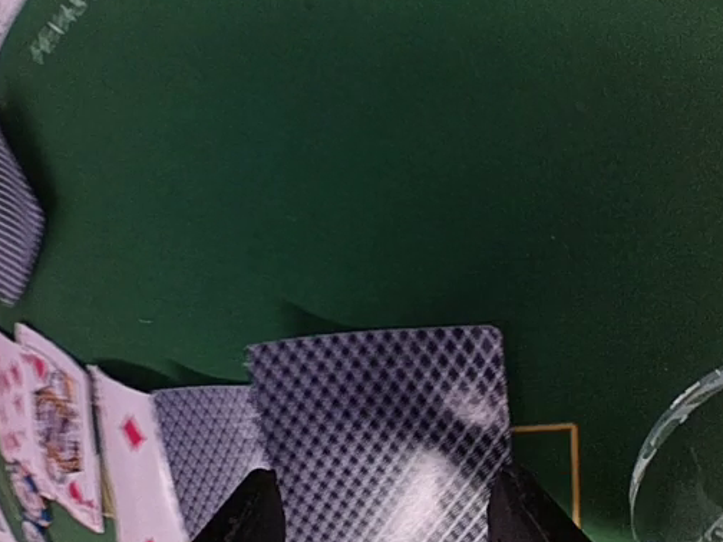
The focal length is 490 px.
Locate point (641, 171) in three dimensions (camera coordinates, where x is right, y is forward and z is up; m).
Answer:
(0.055, 0.084, 0.019)

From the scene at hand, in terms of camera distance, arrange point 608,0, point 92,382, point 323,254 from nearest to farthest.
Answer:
point 608,0, point 323,254, point 92,382

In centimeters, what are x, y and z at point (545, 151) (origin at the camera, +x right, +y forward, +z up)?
(3.7, 9.2, 2.4)

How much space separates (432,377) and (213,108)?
0.300ft

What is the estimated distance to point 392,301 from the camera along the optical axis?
11.0 cm

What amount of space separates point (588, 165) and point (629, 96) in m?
0.017

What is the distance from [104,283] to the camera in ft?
0.506

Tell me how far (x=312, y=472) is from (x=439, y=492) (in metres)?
0.029

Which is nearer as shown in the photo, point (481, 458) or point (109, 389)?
point (481, 458)

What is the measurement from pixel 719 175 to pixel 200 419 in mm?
146

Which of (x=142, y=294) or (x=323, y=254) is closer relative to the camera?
(x=323, y=254)

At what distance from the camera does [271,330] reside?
0.125 m

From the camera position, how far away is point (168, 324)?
141mm

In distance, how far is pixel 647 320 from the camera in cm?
8.7

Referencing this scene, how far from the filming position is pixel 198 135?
129mm

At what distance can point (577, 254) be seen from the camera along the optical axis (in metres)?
0.092

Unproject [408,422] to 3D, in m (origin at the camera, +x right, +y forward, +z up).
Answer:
(0.010, 0.102, -0.033)

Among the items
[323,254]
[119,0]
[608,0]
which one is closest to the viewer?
[608,0]

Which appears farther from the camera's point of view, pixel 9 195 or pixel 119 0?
pixel 9 195

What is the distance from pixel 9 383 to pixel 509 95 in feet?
0.824

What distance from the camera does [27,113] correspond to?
0.173 meters

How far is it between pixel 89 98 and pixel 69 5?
5.3 cm

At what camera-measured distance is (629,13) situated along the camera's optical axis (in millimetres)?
81
